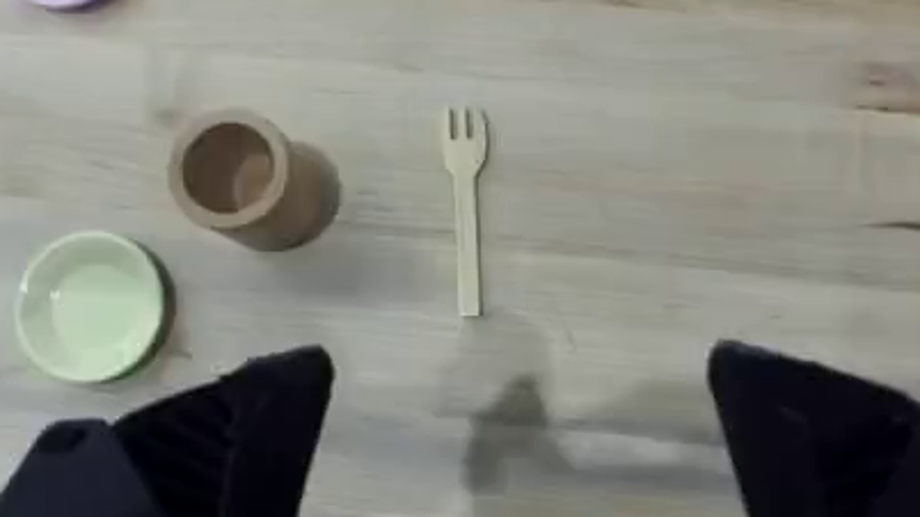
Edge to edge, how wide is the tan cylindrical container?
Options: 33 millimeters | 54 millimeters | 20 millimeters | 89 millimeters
54 millimeters
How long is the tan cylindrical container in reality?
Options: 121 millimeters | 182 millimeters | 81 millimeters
81 millimeters
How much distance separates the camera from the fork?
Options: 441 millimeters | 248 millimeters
441 millimeters
